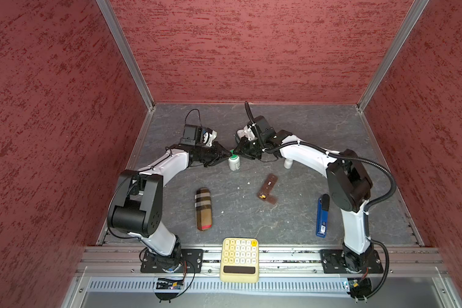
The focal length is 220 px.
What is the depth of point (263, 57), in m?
1.037
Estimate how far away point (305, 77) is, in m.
1.121
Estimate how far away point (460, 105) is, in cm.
69.6
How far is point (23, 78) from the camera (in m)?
0.557
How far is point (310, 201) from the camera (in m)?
0.900
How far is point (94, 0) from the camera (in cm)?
82.0
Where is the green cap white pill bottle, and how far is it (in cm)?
(235, 163), 93.5 cm
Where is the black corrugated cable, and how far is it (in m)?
(382, 283), 0.699 m
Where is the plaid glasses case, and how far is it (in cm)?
(203, 195), 87.4 cm
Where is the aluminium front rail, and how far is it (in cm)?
(401, 262), 77.2 cm
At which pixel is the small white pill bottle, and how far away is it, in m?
(287, 163), 0.966 m
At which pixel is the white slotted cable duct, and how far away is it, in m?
(95, 285), 0.723 m
